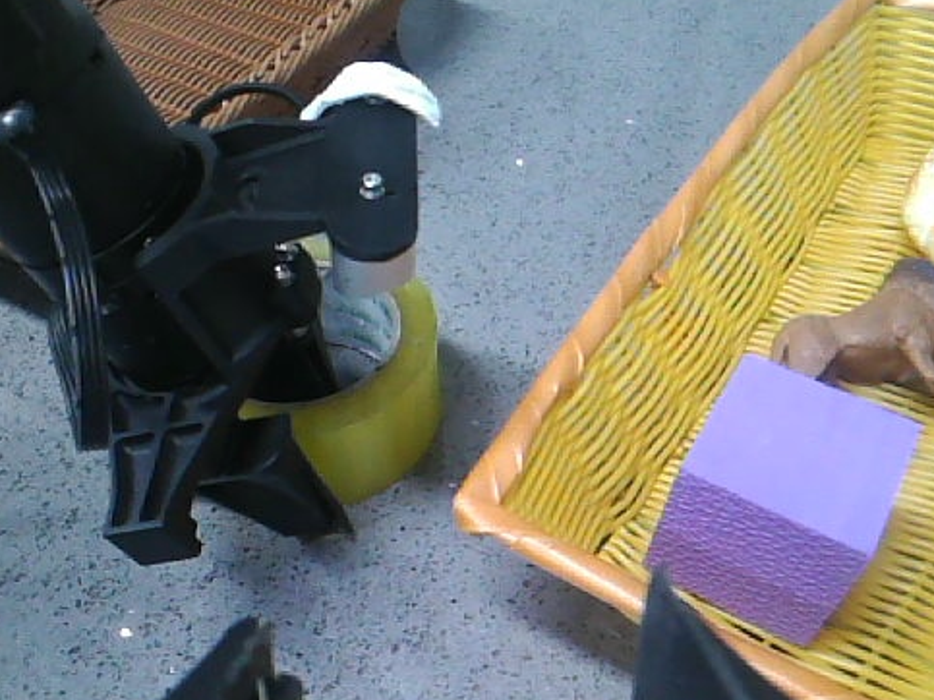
Which way would you flick the tape, left or right from the camera's view, to shrink its gap to the purple block at <778, 511>?
Answer:
right
Listing them right to left as the camera sees them, which should I name first, the purple block at <778, 511> or the tape?
Answer:
the purple block
